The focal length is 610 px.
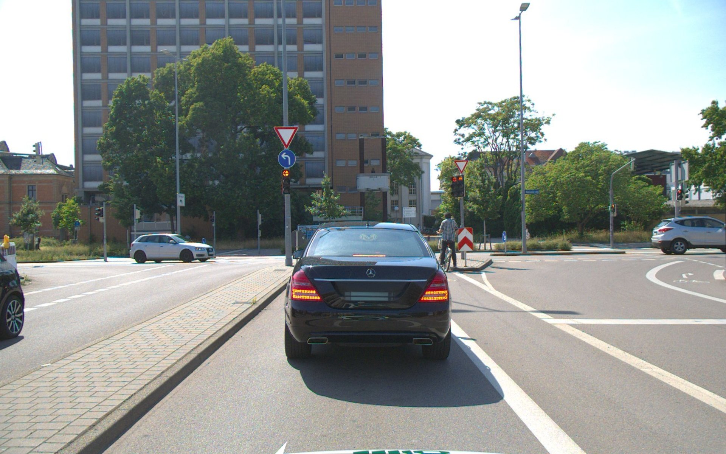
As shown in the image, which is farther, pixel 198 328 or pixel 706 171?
pixel 706 171

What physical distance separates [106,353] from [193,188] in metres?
52.7

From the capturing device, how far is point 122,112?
58218 millimetres

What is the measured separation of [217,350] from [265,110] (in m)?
53.4

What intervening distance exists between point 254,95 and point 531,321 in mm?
53440

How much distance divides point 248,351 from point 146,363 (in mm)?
1375

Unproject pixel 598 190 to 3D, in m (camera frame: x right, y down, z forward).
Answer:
(18.06, -2.48, 48.10)

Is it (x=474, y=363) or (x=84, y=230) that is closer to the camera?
(x=474, y=363)

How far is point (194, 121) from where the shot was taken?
184ft

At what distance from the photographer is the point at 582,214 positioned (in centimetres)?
6057

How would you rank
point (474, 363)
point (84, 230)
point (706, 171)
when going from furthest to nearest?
point (84, 230) → point (706, 171) → point (474, 363)

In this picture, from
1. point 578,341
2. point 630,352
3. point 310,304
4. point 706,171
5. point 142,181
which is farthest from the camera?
point 142,181

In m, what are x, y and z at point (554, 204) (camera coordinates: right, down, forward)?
(17.33, -1.72, 57.11)

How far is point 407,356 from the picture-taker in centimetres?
674

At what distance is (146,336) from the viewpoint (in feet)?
25.2

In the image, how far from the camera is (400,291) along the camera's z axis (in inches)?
237

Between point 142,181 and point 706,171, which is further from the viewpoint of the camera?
point 142,181

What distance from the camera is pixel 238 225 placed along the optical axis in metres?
63.8

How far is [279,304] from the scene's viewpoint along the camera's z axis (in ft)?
37.9

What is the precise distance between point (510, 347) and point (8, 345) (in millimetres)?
6514

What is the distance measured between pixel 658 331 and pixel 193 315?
6941 millimetres

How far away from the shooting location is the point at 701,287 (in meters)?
14.9

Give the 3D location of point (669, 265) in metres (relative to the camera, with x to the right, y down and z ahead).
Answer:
(10.16, 1.36, 20.63)
